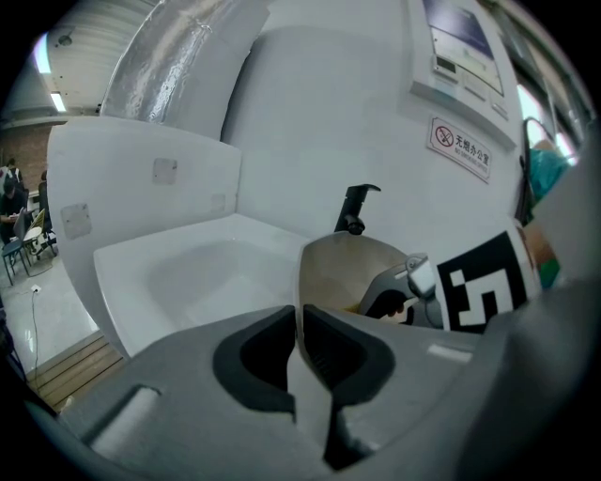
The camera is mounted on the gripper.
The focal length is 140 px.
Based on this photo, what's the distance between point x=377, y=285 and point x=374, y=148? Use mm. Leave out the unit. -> 362
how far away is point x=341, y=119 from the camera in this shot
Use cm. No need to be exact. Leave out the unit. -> 33
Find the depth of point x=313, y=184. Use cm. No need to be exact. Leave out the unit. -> 40
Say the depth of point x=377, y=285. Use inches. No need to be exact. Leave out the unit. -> 6
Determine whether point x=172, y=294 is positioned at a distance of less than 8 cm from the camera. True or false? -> False
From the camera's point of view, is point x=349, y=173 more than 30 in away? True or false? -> False
